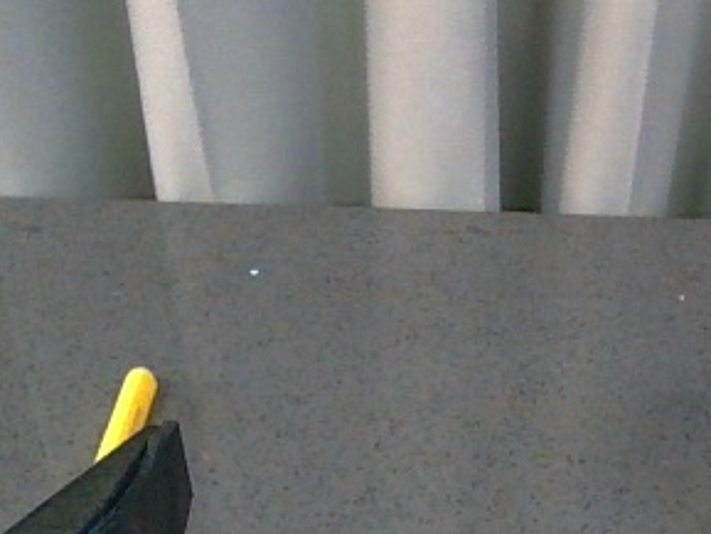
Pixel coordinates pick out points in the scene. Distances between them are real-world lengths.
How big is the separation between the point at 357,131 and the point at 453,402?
24.6 cm

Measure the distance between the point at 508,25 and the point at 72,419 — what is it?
1.124ft

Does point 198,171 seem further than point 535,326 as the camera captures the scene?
Yes

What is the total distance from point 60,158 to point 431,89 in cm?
25.5

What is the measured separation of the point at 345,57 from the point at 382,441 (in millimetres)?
282

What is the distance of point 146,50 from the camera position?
2.003 feet

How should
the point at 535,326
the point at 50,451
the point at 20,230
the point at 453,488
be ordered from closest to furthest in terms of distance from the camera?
the point at 453,488 → the point at 50,451 → the point at 535,326 → the point at 20,230

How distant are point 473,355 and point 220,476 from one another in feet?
0.48

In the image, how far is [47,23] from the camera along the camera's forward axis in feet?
2.08

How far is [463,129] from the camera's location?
0.62m

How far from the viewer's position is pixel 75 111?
67.2 centimetres

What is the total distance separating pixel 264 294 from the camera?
579 mm

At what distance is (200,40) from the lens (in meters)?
0.60

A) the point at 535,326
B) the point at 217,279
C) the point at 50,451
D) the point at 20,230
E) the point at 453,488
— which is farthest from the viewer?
the point at 20,230

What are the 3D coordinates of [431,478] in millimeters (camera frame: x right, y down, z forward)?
(35, 96, 445)

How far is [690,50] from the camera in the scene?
594mm

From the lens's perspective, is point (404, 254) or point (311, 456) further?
point (404, 254)

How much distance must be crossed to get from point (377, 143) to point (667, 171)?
0.20 metres

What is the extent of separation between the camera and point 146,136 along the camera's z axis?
2.323 ft

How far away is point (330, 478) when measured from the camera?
1.472 ft

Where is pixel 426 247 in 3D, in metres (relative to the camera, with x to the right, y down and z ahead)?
(0.046, -0.013, 0.619)

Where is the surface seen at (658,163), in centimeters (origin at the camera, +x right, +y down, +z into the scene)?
(20.0, -6.8, 63.0)
